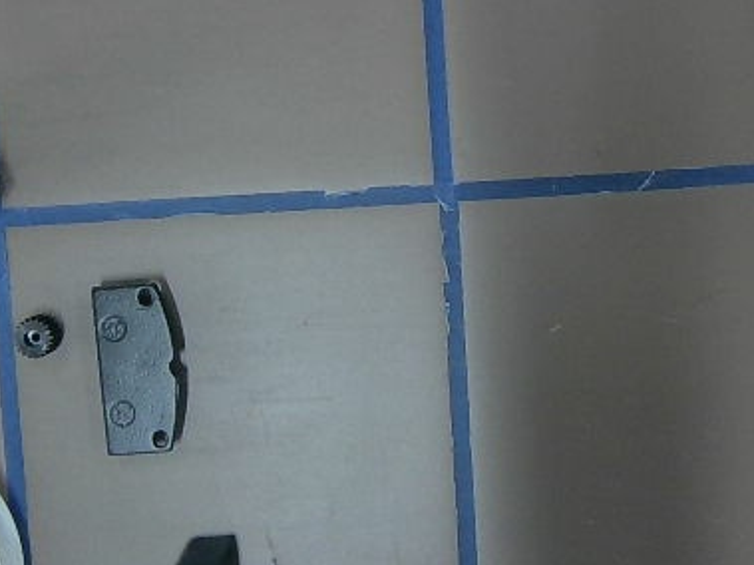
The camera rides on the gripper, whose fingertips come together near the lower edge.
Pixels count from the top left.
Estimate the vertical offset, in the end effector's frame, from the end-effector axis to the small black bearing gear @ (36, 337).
down by 4.1 cm

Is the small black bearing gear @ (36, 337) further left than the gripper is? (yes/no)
yes

